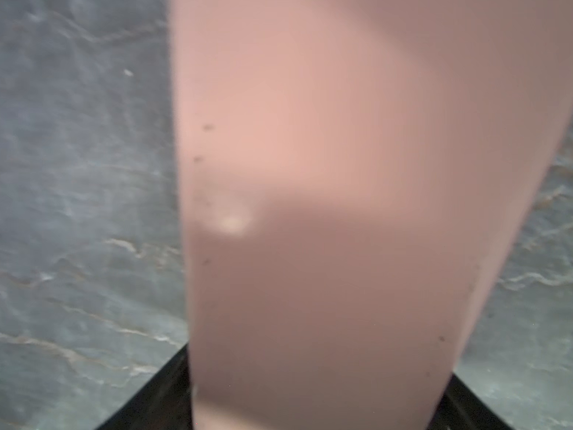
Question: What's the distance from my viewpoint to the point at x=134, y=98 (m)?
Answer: 0.077 meters

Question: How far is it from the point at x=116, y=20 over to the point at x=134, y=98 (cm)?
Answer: 1.9 centimeters

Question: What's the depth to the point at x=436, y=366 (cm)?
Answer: 6.4 centimeters

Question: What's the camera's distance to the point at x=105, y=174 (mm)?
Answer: 87 millimeters

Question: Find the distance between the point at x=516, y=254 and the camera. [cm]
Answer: 7.5 centimeters

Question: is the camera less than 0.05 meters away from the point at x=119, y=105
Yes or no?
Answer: no

